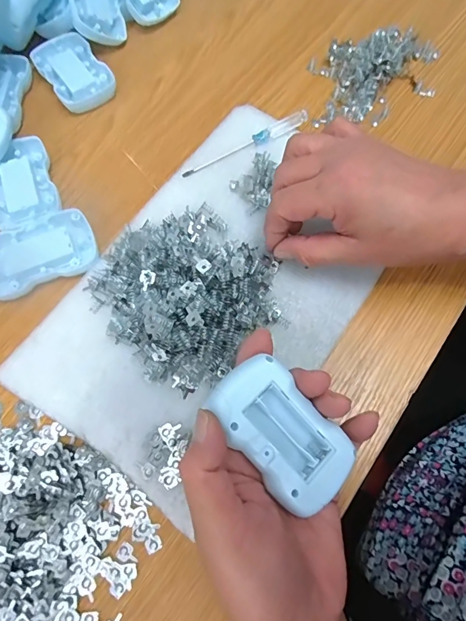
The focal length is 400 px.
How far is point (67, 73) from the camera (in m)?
0.37
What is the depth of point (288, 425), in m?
0.21
